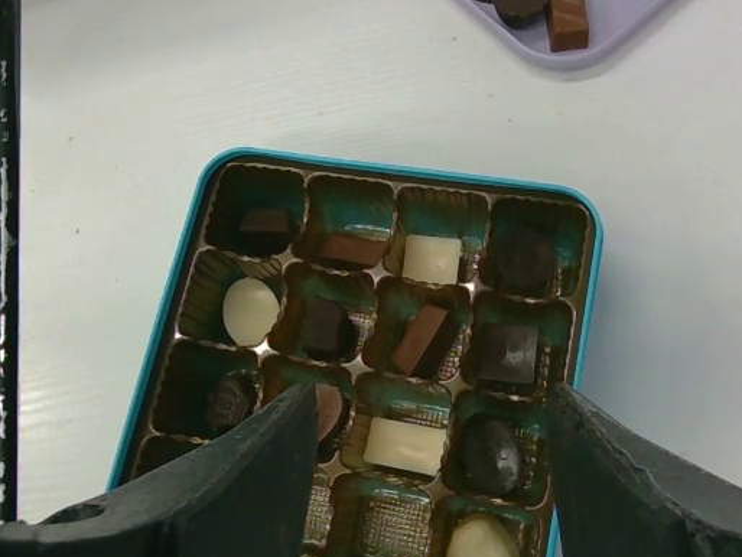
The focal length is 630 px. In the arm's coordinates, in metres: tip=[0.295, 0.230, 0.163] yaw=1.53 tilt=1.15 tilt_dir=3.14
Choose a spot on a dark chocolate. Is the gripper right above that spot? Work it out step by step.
Dark chocolate: at (491, 459)
Where the gripper would land: (459, 437)
Offset right in the picture ≈ 0.013 m
Offset up in the picture ≈ -0.008 m
Picture right, in the arm's axes = (cos(yaw), sin(yaw)) = (cos(1.53), sin(1.53)) = (0.041, 0.999)
Picture up, in the arm's axes = (-sin(yaw), cos(yaw)) = (-0.999, 0.041)
Move = offset right * picture right + offset up * picture up = 0.013 * (0.041, 0.999) + (-0.008) * (-0.999, 0.041) = (0.009, 0.013) m
Target = tip + move = (0.295, 0.230) + (0.009, 0.013) = (0.304, 0.243) m
Distance to move = sqrt(0.009^2 + 0.013^2) = 0.016 m
Lined up (within 0.02 m)? 0.016 < 0.02, so yes
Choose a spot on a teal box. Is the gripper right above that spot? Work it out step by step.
Teal box: at (386, 511)
Where the gripper would land: (459, 437)
Offset right in the picture ≈ -0.035 m
Offset up in the picture ≈ -0.030 m
Picture right, in the arm's axes = (cos(yaw), sin(yaw)) = (cos(1.53), sin(1.53)) = (0.041, 0.999)
Picture up, in the arm's axes = (-sin(yaw), cos(yaw)) = (-0.999, 0.041)
Move = offset right * picture right + offset up * picture up = -0.035 * (0.041, 0.999) + (-0.030) * (-0.999, 0.041) = (0.029, -0.036) m
Target = tip + move = (0.295, 0.230) + (0.029, -0.036) = (0.324, 0.194) m
Distance to move = sqrt(0.029^2 + (-0.036)^2) = 0.046 m
Lined up (within 0.02 m)? 0.046 >= 0.02, so no
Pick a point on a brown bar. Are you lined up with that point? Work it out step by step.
Brown bar: at (572, 19)
Where the gripper would land: (459, 437)
Offset right in the picture ≈ 0.061 m
Offset up in the picture ≈ 0.218 m
Picture right, in the arm's axes = (cos(yaw), sin(yaw)) = (cos(1.53), sin(1.53)) = (0.041, 0.999)
Picture up, in the arm's axes = (-sin(yaw), cos(yaw)) = (-0.999, 0.041)
Move = offset right * picture right + offset up * picture up = 0.061 * (0.041, 0.999) + 0.218 * (-0.999, 0.041) = (-0.215, 0.070) m
Target = tip + move = (0.295, 0.230) + (-0.215, 0.070) = (0.080, 0.300) m
Distance to move = sqrt((-0.215)^2 + 0.070^2) = 0.226 m
Lined up (within 0.02 m)? 0.226 >= 0.02, so no
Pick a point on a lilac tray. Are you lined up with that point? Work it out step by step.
Lilac tray: at (631, 6)
Where the gripper would land: (459, 437)
Offset right in the picture ≈ 0.096 m
Offset up in the picture ≈ 0.236 m
Picture right, in the arm's axes = (cos(yaw), sin(yaw)) = (cos(1.53), sin(1.53)) = (0.041, 0.999)
Picture up, in the arm's axes = (-sin(yaw), cos(yaw)) = (-0.999, 0.041)
Move = offset right * picture right + offset up * picture up = 0.096 * (0.041, 0.999) + 0.236 * (-0.999, 0.041) = (-0.232, 0.106) m
Target = tip + move = (0.295, 0.230) + (-0.232, 0.106) = (0.063, 0.336) m
Distance to move = sqrt((-0.232)^2 + 0.106^2) = 0.255 m
Lined up (within 0.02 m)? 0.255 >= 0.02, so no
